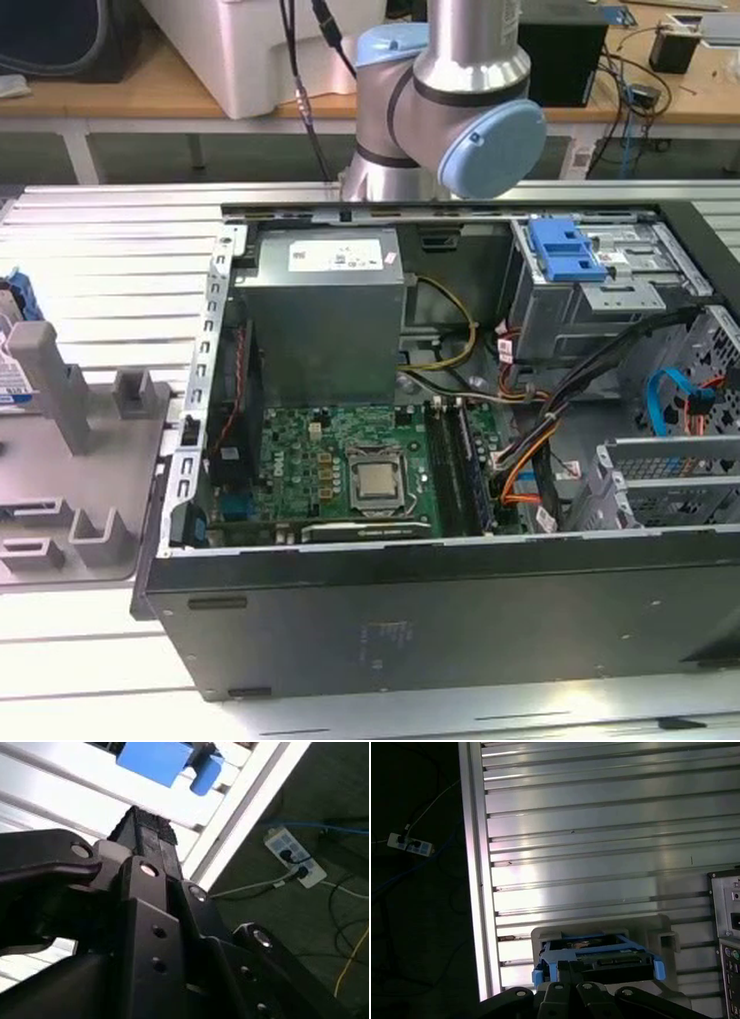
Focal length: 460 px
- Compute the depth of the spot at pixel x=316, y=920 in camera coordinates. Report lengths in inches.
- 62.8 inches
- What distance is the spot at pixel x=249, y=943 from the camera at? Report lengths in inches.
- 4.8 inches
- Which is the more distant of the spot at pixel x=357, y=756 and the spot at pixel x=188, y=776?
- the spot at pixel x=357, y=756
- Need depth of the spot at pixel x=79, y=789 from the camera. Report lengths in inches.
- 14.1 inches
